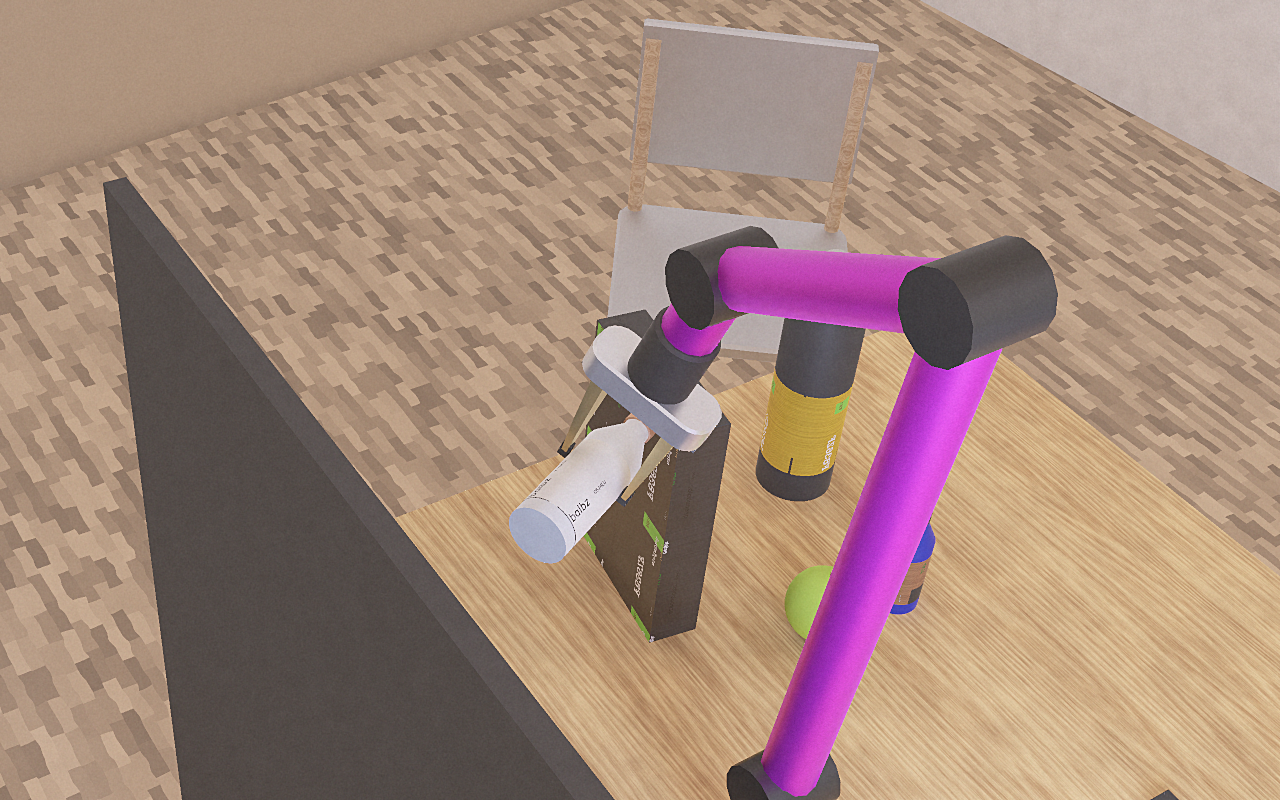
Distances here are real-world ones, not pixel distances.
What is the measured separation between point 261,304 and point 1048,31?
2.41 meters

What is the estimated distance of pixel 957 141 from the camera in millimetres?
4447

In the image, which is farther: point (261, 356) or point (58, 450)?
point (58, 450)

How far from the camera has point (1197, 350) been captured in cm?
383.9

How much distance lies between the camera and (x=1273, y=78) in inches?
169.20

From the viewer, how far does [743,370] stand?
142.63 inches

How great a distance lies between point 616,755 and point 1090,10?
11.634 ft

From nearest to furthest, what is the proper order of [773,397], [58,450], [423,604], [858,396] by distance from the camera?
[423,604] → [773,397] → [858,396] → [58,450]

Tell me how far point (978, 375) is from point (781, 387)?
2.643 ft

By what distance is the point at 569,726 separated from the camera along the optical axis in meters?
1.65

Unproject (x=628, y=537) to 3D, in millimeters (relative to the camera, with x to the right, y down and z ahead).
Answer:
(-12, 141, 1729)

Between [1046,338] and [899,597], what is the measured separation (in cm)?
215.6

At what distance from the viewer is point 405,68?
4459 millimetres

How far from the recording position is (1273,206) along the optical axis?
435.1 centimetres

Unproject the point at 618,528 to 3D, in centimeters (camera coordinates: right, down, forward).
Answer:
(-2.2, 13.3, 175.0)

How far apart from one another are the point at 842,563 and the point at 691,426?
0.818ft

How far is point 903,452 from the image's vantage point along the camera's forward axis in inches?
43.14

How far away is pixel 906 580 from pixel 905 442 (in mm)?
710

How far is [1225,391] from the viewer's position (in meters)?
3.73

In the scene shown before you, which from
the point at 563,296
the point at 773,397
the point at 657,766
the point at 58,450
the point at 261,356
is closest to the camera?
the point at 261,356

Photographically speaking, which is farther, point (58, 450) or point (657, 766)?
point (58, 450)

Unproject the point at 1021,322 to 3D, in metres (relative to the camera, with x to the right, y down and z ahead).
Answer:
(0.228, -0.046, 1.009)
